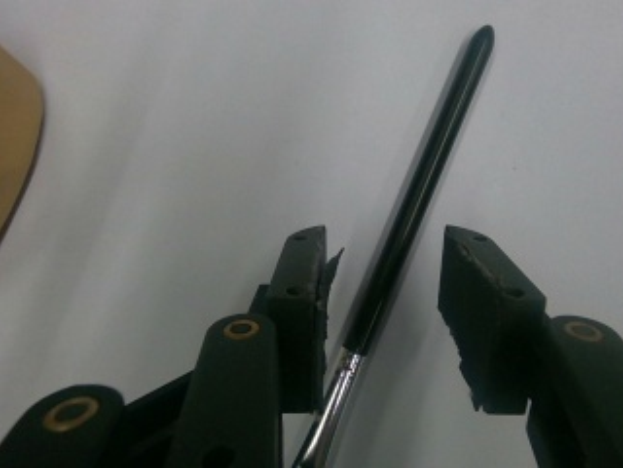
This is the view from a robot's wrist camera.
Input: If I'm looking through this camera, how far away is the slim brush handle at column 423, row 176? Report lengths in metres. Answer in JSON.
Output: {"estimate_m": 0.123}
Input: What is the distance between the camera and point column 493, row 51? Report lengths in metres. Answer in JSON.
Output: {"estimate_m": 0.127}
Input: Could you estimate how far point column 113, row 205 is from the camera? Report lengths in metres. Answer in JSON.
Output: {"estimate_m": 0.137}
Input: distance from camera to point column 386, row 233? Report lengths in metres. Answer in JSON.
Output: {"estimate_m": 0.125}
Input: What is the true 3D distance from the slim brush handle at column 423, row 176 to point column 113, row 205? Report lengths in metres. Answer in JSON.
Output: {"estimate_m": 0.096}
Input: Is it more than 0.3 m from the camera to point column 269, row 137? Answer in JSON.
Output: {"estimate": false}
